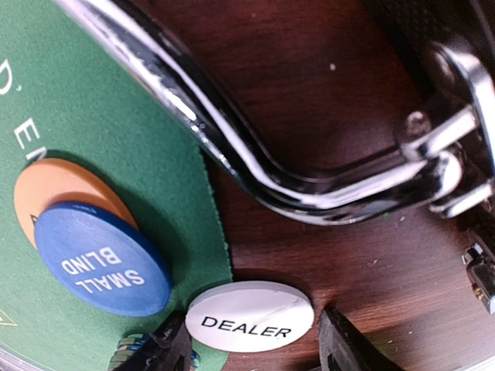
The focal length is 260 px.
The orange disc at (58, 189) lies to the gripper's left.
To line the gripper up with the white DEALER disc at (249, 317), it should move 2 millimeters to the left and 12 millimeters up.
Relative to where the jaws point in the wrist view, the orange disc at (58, 189) is 62 millimeters up.
